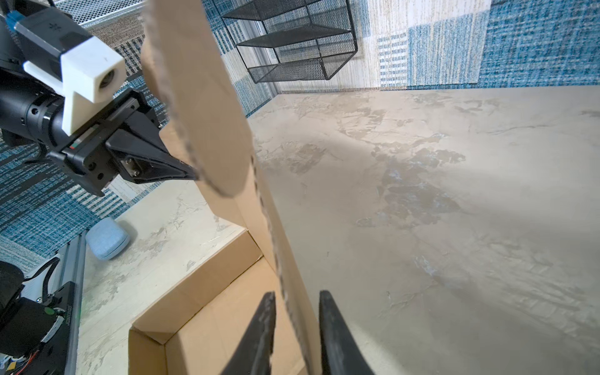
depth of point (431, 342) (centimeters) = 17.5
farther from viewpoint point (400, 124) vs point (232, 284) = point (400, 124)
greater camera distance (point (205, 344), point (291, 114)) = point (291, 114)
